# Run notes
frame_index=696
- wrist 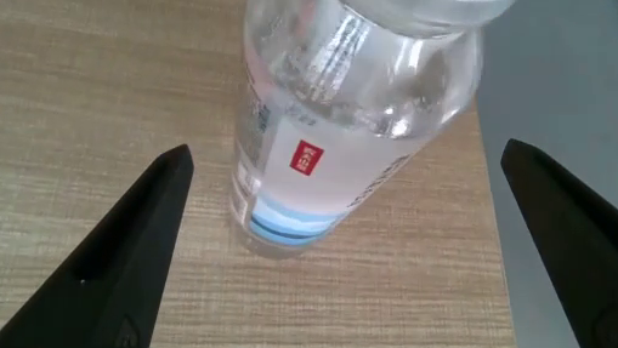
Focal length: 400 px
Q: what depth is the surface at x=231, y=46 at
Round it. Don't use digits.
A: Twenty-nine centimetres
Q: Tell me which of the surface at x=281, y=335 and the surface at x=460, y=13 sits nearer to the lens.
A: The surface at x=460, y=13
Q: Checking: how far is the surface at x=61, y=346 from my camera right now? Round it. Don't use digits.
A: Six centimetres
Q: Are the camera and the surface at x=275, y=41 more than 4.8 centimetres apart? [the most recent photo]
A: Yep
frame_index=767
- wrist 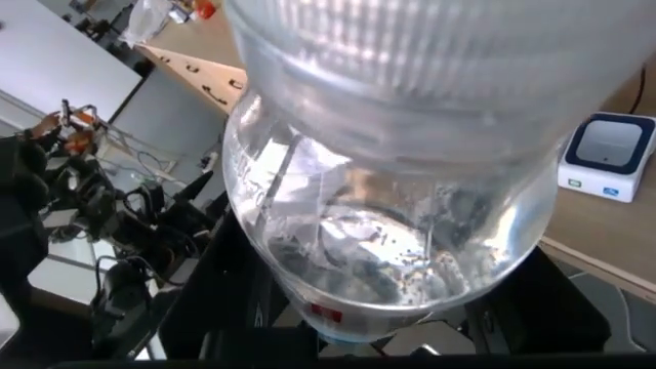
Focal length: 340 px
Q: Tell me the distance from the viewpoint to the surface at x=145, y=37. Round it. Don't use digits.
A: One hundred fifty-two centimetres
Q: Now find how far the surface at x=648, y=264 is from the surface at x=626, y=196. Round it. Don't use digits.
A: Nine centimetres
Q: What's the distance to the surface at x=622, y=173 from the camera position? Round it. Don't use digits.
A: Forty-six centimetres
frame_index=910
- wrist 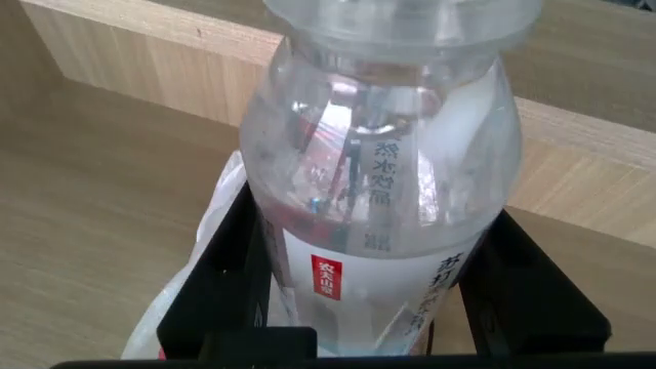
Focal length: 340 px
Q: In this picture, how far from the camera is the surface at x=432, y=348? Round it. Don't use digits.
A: Thirty-three centimetres
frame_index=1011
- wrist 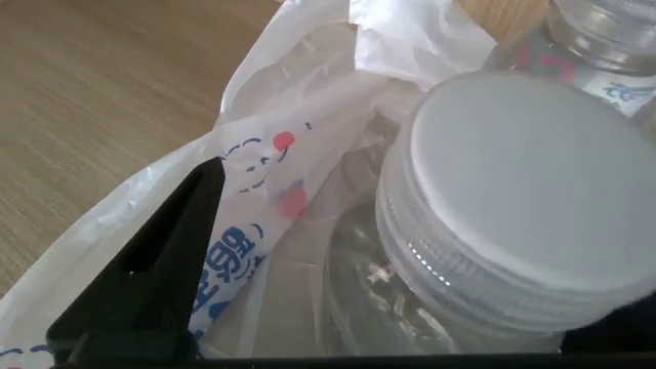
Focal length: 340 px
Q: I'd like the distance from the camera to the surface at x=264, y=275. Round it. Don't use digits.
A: Twenty-two centimetres
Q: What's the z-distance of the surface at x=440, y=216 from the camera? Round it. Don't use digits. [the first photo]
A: Twenty-seven centimetres
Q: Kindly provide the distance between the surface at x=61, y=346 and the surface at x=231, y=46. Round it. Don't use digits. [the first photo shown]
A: Twenty-five centimetres
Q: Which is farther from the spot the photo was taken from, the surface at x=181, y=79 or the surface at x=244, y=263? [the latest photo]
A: The surface at x=181, y=79
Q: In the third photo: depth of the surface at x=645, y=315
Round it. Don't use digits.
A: Thirty-six centimetres
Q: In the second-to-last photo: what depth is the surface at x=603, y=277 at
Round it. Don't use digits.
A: Thirty-eight centimetres
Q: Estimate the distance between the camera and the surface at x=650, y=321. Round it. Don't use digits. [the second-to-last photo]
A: Thirty-six centimetres
